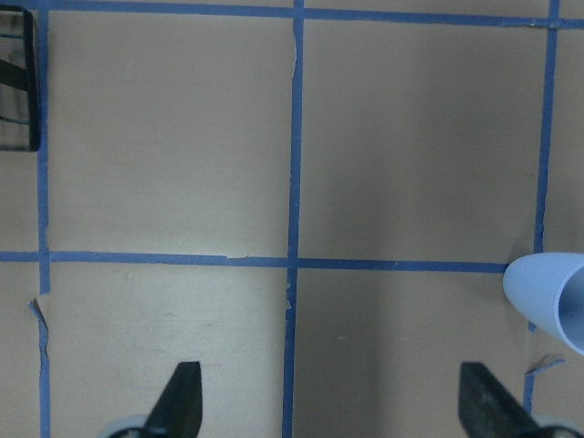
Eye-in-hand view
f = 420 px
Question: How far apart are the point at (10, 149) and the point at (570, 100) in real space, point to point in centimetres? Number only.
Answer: 53.8

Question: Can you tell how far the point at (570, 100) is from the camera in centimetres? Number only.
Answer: 40.8

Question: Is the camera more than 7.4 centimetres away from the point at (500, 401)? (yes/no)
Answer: yes

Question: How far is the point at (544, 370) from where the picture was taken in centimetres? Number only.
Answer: 42.4

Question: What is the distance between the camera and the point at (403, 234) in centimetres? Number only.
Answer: 41.3

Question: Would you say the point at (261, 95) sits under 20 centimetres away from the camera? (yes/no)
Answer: no

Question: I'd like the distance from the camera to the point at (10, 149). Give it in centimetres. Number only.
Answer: 39.8

